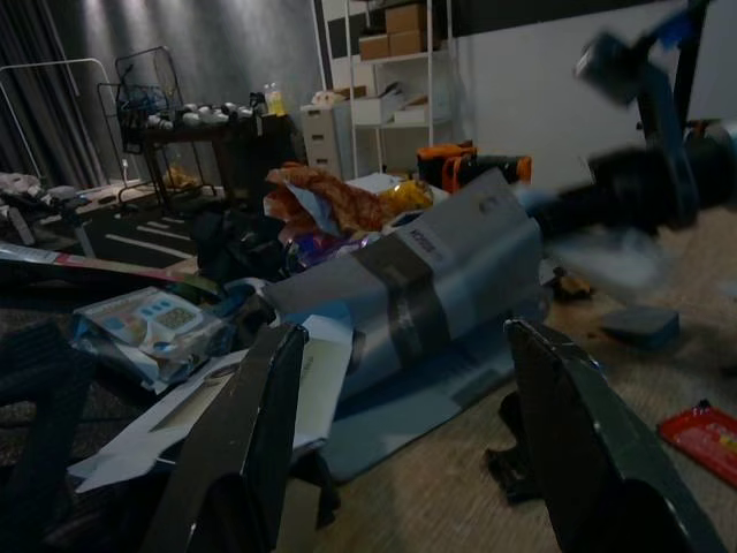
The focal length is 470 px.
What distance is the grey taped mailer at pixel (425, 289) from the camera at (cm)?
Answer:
31.6 cm, roughly.
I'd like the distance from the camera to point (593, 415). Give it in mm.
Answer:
Estimated at 72 mm.
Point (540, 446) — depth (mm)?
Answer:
That's 89 mm.
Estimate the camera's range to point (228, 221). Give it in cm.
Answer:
I'd estimate 45.9 cm.
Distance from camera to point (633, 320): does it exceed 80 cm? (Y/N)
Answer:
N
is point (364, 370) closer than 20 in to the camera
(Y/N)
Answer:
Y
